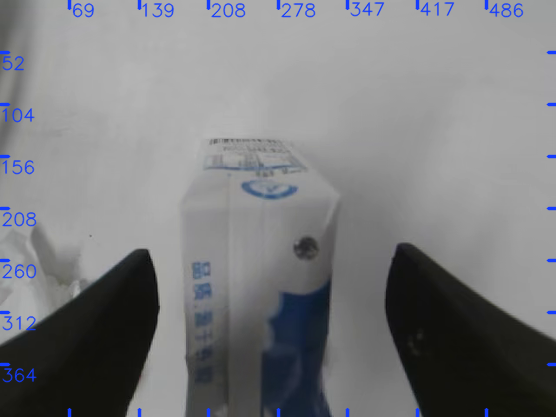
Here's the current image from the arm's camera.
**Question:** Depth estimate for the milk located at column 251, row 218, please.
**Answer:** 9.5 cm.

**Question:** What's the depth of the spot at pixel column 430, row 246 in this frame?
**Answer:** 22.0 cm.

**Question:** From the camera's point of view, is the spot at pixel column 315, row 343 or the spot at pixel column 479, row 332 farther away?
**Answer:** The spot at pixel column 315, row 343.

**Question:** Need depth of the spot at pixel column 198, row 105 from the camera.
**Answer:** 19.2 cm.

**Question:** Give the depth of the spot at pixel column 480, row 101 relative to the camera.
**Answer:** 20.4 cm.

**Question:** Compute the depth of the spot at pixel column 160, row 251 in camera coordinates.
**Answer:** 20.6 cm.

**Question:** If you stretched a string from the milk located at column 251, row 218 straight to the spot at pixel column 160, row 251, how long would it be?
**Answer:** 12.5 cm.

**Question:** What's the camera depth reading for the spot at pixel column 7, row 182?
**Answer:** 19.2 cm.

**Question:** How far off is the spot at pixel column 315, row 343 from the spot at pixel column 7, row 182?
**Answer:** 16.3 cm.

